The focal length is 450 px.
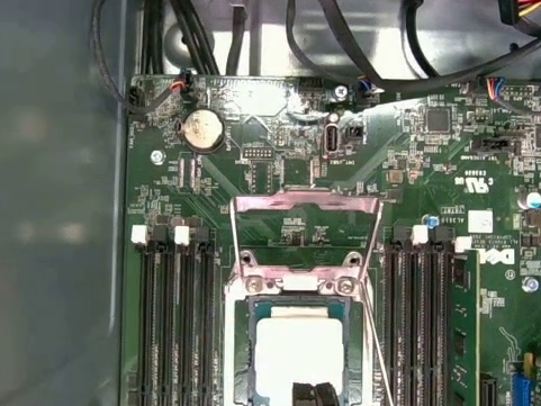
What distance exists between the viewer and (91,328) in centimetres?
20.0

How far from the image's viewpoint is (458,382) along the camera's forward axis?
20.8 cm

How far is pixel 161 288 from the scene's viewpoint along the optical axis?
22.5 centimetres

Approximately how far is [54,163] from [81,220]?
0.104 ft

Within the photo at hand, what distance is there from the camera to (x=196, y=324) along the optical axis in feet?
0.742

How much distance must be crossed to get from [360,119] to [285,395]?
14.5 centimetres

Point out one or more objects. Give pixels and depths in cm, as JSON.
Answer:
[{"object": "cpu cover", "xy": [306, 199], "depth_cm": 22.7}, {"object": "case wall", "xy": [29, 164], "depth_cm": 15.1}, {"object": "socket", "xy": [300, 360], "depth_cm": 21.6}]

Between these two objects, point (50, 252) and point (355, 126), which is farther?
point (355, 126)

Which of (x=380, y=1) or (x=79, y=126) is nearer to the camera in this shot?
(x=79, y=126)

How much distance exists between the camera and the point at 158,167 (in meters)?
0.234

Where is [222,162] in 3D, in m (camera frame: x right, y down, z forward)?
(-0.025, -0.021, 0.233)

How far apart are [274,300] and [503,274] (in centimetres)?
12.0

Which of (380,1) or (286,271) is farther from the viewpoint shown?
(380,1)

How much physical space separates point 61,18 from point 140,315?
0.137 m

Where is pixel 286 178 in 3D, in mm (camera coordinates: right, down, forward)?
(8, -13, 232)

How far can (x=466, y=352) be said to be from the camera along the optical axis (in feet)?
0.659

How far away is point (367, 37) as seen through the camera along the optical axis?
9.84 inches

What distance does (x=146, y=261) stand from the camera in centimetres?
22.5
